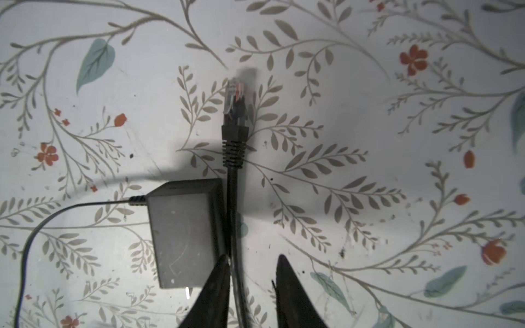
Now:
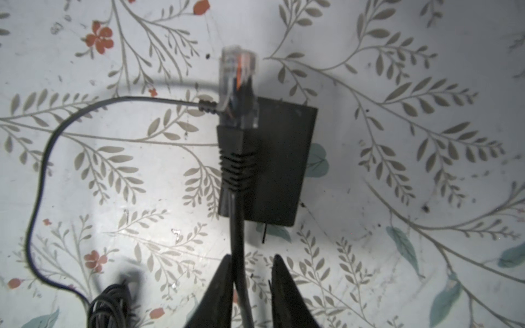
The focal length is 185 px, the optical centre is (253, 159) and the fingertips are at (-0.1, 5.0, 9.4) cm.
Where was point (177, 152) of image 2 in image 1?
[120, 232]
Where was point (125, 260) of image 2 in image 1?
[93, 321]
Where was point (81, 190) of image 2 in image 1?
[50, 269]
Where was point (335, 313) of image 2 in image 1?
out of view
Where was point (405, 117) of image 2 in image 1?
[306, 180]
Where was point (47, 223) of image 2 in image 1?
[28, 298]
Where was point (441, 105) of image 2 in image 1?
[337, 166]
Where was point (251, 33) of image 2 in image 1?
[162, 133]
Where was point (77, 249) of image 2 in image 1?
[54, 316]
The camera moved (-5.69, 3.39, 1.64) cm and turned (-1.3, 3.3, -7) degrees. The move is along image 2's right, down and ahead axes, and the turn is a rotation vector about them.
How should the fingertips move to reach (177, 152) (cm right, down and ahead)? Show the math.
Match in image 1: (120, 232)
Lens distortion: small
Without the rotation = (120, 232) rotated by (1.3, -3.3, 7) degrees = (96, 212)
Parallax in x = 96 - 177 = -81 px
Pixels from centre = 96 - 253 = -157 px
Depth = (focal length * move right - pixels from centre * move ahead) / parallax = (185 * (-5.69) - (-157) * 1.64) / (-81) = (-1052.65 - (-257.48)) / (-81) = -795.17 / (-81) = 9.8 cm
Right of the camera = (x - centre x) * depth / focal length = (177 - 253) * 9.8 / 185 = -4.0 cm
Down from the camera = (y - centre y) * depth / focal length = (152 - 159) * 9.8 / 185 = -0.4 cm
Offset = (right, down, depth) - fingertips = (-4.0, -0.4, 9.8) - (-0.1, 5.0, 9.4) = (-3.9, -5.4, 0.4) cm
Between the fingers? no
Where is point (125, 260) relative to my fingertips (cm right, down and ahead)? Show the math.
Match in image 1: (93, 321)
Lens distortion: small
Without the rotation = (93, 321) rotated by (1.3, -3.3, 7) degrees = (57, 301)
Parallax in x = 57 - 125 = -68 px
Pixels from centre = 57 - 253 = -196 px
Depth = (focal length * move right - pixels from centre * move ahead) / parallax = (185 * (-5.69) - (-196) * 1.64) / (-68) = (-1052.65 - (-321.44)) / (-68) = -731.21 / (-68) = 10.8 cm
Right of the camera ~ -7.5 cm
Down from the camera ~ 5.6 cm
Offset = (right, down, depth) - fingertips = (-7.5, 5.6, 10.8) - (-0.1, 5.0, 9.4) = (-7.4, 0.6, 1.4) cm
Between the fingers? no
